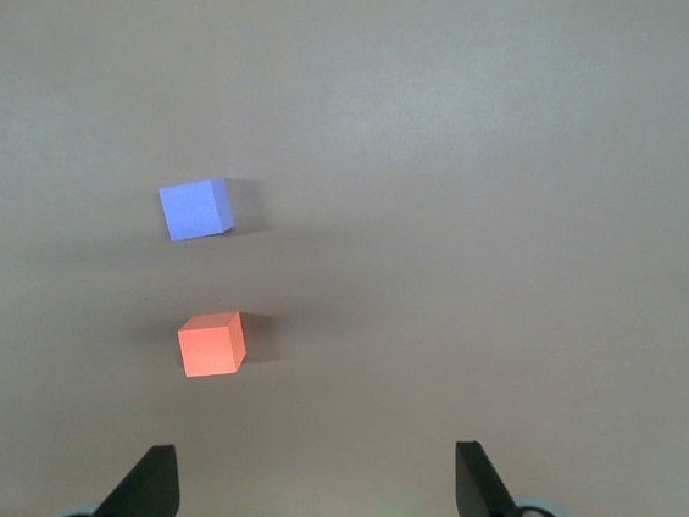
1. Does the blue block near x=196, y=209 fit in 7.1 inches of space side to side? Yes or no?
yes
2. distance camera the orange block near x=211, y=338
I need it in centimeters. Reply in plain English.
The range from the camera to the orange block near x=211, y=338 is 57.1 centimeters.
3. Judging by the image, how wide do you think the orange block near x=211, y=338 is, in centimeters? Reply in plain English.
The orange block near x=211, y=338 is approximately 7.6 centimeters in width.
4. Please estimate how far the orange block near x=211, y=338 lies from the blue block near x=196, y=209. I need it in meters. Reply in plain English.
The distance from the orange block near x=211, y=338 to the blue block near x=196, y=209 is 0.157 meters.
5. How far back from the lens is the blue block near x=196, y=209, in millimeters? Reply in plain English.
From the lens, the blue block near x=196, y=209 is about 521 millimeters away.
